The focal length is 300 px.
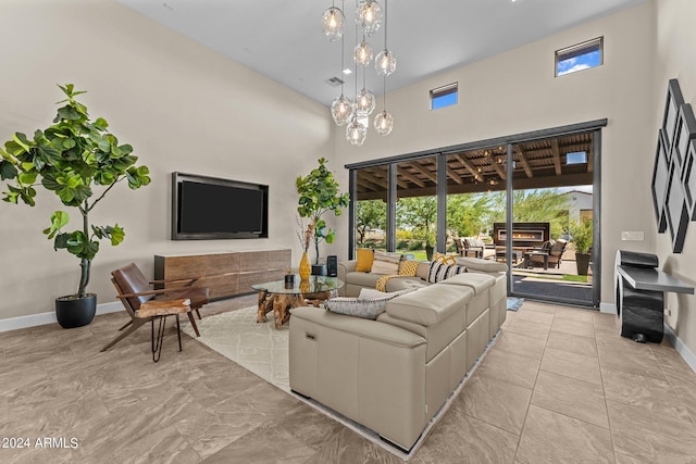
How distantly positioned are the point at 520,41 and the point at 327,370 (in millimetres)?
5845

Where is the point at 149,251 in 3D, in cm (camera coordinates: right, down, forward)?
(-300, 30, 457)

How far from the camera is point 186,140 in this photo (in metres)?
5.01

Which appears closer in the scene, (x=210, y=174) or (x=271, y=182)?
(x=210, y=174)

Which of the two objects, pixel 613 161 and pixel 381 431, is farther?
pixel 613 161

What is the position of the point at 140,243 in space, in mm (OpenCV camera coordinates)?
(-3068, 177, 4488)

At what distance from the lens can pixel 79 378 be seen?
2.36 m

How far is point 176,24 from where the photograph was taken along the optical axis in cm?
468

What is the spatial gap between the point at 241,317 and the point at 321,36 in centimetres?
448

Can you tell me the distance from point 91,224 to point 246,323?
8.18ft

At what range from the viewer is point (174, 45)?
15.9 feet

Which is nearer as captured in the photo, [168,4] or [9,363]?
[9,363]

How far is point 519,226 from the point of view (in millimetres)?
5297

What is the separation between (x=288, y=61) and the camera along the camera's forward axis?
5.61 m

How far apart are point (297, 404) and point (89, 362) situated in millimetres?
2013

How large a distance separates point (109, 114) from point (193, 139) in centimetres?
113

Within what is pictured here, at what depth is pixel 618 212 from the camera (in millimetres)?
4312

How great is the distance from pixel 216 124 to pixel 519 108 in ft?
17.2

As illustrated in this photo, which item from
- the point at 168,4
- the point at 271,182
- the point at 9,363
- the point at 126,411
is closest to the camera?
the point at 126,411

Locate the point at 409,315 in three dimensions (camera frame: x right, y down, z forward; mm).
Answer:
(340, 463, 1676)

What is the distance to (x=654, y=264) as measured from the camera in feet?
10.9

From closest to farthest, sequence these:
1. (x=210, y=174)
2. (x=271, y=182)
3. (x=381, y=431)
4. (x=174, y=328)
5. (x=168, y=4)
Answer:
1. (x=381, y=431)
2. (x=174, y=328)
3. (x=168, y=4)
4. (x=210, y=174)
5. (x=271, y=182)

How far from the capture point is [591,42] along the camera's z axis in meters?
4.60
